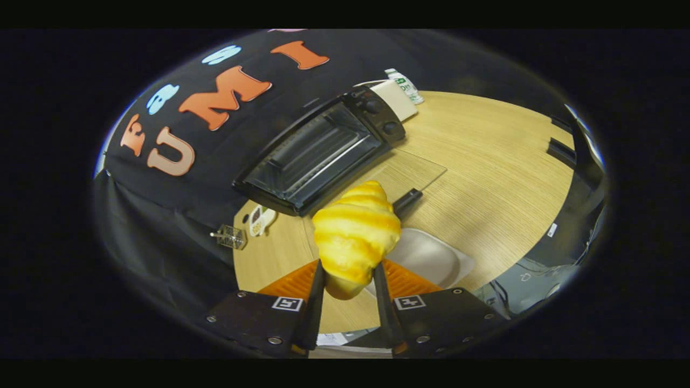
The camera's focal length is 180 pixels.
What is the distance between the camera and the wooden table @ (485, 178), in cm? 21.5 cm
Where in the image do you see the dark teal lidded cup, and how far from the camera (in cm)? I can't see the dark teal lidded cup here.
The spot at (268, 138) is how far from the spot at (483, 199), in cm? 88.5 cm
